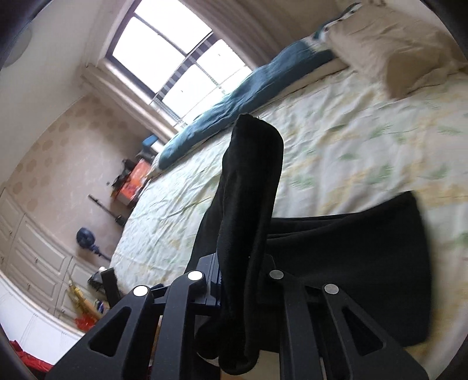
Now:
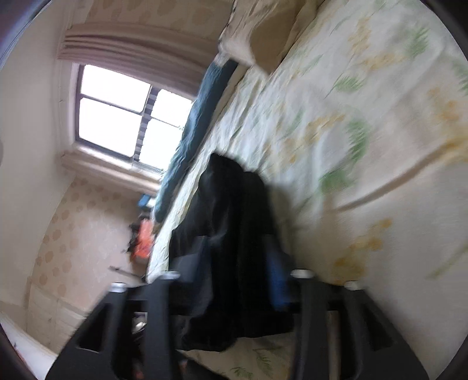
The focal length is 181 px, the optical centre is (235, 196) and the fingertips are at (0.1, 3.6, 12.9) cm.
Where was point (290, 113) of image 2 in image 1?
[435, 161]
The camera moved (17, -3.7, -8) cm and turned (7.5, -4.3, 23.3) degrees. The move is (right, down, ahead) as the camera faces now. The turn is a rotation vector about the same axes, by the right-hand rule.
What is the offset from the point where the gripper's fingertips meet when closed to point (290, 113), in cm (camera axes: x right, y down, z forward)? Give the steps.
Same point in image 1: (435, 161)
Lens distortion: too large to triangulate
Estimated depth ≈ 19.3 cm
Right of the camera ≈ 6.6 cm
Down from the camera ≈ -10.0 cm
Offset = (right, down, depth) - fingertips = (6.6, -10.0, 19.3) - (0.1, 3.6, 12.9) = (6.5, -13.6, 6.4) cm
Between the fingers? no
